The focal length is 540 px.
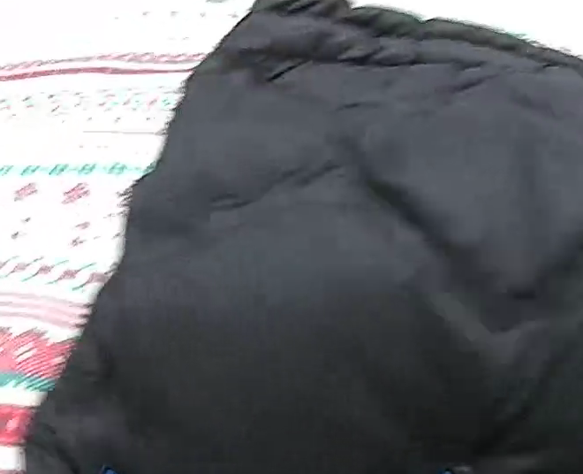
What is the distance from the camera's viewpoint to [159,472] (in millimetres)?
102

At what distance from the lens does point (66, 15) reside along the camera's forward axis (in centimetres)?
52.9

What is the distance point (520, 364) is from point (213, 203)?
0.260 feet

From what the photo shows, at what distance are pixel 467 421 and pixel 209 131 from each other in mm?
102

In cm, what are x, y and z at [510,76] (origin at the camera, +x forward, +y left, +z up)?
(16.4, -7.1, 5.5)

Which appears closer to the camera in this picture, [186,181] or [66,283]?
[186,181]

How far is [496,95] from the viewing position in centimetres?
15.6

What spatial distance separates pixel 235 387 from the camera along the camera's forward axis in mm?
103

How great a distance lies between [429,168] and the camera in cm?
13.0

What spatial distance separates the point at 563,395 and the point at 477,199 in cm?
4.8

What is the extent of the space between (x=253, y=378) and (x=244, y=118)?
0.081 metres

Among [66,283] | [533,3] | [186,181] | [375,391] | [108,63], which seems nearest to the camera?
[375,391]

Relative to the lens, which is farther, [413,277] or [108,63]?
[108,63]

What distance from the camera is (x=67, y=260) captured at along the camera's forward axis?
201 millimetres

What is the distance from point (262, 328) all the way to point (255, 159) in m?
0.052

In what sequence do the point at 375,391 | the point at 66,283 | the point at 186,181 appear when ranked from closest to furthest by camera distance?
the point at 375,391 < the point at 186,181 < the point at 66,283

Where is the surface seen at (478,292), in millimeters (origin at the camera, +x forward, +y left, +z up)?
(108, -39, -10)

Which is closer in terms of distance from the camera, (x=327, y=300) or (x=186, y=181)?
(x=327, y=300)

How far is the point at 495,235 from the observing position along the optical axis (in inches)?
4.45

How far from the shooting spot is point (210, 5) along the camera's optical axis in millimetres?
502

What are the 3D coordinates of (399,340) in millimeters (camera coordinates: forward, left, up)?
(103, -21, -20)

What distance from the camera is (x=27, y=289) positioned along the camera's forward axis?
0.616ft

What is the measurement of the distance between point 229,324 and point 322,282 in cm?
2.0
